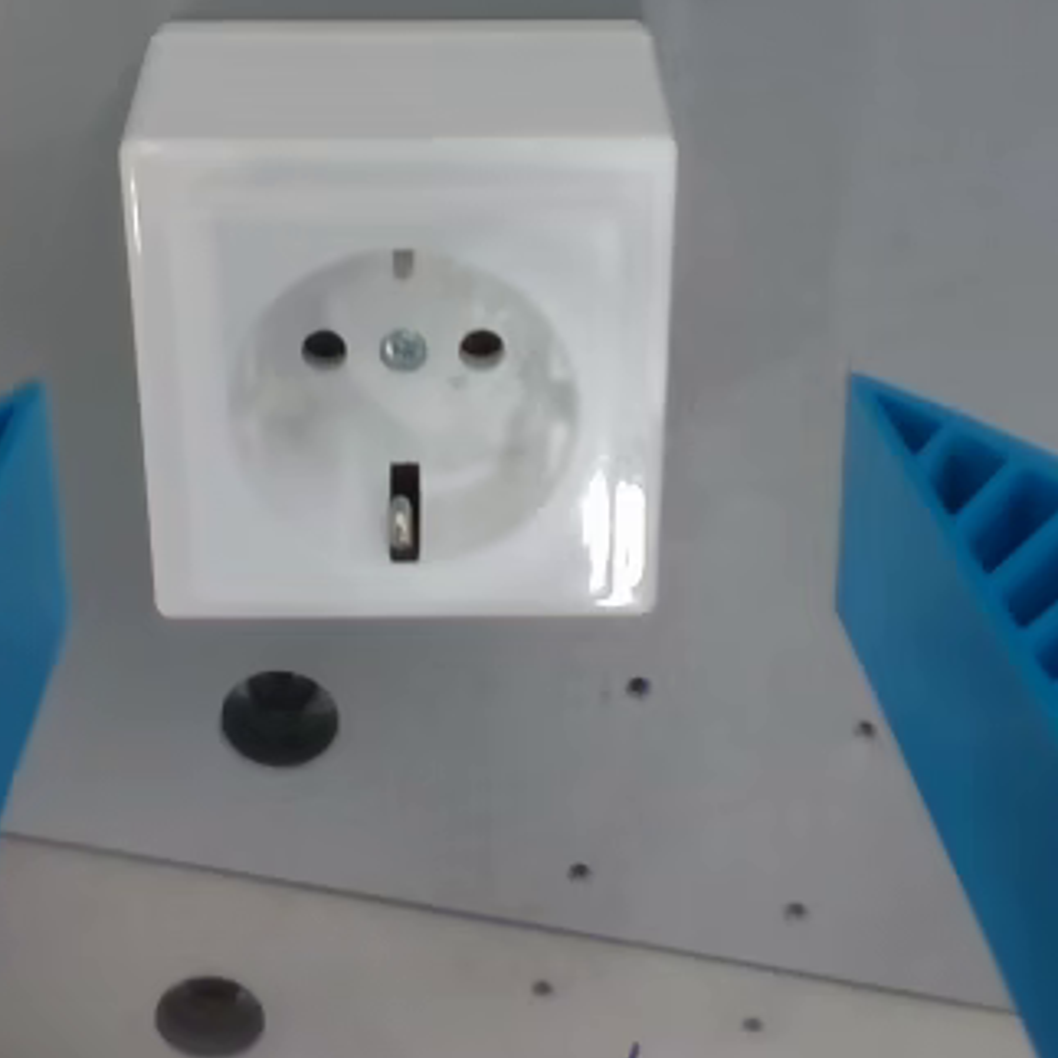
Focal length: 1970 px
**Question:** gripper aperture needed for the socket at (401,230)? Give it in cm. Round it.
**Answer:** about 6 centimetres

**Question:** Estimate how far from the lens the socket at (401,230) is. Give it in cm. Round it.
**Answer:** about 22 centimetres

